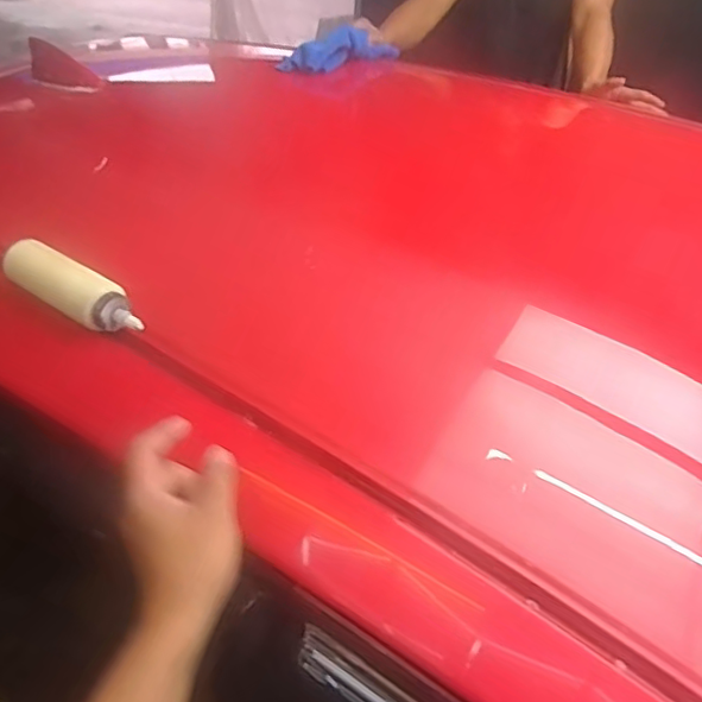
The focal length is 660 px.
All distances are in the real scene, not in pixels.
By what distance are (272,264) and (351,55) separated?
0.530 m

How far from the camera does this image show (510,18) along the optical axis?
160.5 cm

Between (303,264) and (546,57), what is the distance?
79.5 cm

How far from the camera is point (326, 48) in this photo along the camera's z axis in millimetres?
1278

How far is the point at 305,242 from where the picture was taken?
1.634 metres

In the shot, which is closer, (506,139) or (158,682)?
(158,682)

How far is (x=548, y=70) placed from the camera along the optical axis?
163.5 centimetres

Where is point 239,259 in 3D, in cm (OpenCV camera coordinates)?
(-28.0, -23.0, 165.2)

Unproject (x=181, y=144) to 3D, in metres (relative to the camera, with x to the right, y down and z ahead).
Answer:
(-0.410, -0.499, 1.578)

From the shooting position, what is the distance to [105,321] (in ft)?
2.191

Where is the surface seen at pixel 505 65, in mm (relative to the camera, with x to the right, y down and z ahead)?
(387, -715, 1640)

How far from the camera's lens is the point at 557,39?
161.1 cm

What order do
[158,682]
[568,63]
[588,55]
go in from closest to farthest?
[158,682]
[588,55]
[568,63]

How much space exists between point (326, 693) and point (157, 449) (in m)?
0.630

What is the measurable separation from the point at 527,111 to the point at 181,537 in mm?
1510

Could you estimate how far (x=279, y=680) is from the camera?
0.947m

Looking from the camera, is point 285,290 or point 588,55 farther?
point 285,290

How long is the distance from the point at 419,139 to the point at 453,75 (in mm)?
176

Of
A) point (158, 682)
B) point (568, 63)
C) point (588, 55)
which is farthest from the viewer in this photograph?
point (568, 63)

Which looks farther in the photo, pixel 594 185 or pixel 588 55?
pixel 594 185

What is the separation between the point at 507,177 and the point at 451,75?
0.960 ft

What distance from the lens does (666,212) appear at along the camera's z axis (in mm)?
1602

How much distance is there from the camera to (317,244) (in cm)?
161.8
